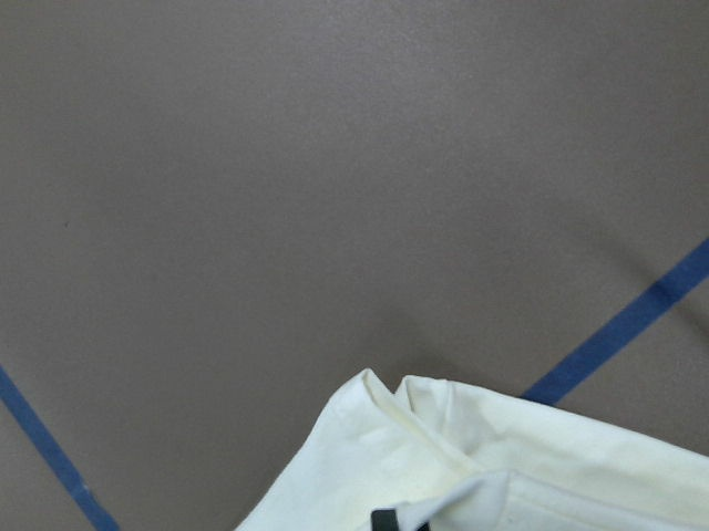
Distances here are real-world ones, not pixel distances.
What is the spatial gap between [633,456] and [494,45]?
0.155m

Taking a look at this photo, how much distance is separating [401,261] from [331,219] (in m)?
0.033

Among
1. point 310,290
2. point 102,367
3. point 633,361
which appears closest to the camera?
point 633,361

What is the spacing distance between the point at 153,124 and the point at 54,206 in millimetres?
61

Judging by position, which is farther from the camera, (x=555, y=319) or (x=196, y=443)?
(x=196, y=443)

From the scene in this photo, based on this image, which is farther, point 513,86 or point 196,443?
point 196,443

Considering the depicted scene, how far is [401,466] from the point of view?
183 millimetres

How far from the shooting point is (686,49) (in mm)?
180

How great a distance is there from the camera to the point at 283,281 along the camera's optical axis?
20.9cm

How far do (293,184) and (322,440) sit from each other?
0.101 meters

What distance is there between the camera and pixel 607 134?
18.4 cm

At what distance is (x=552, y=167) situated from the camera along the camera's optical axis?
18.8 cm

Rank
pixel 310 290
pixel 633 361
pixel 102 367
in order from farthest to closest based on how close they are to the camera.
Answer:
pixel 102 367, pixel 310 290, pixel 633 361

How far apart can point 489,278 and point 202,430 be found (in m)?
0.133

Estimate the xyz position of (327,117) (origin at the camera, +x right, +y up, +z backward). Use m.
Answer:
(-0.011, 0.059, -0.206)

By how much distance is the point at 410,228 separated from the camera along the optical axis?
0.198 metres

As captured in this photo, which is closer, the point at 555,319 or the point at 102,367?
the point at 555,319

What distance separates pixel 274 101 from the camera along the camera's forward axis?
0.212 m

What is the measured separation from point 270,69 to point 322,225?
6.9cm

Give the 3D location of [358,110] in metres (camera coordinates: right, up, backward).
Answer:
(0.001, 0.061, -0.204)

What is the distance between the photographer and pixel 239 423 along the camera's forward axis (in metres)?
0.211

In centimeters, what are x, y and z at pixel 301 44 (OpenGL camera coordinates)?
(-2.2, 9.0, -21.0)

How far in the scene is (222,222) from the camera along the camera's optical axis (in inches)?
8.48
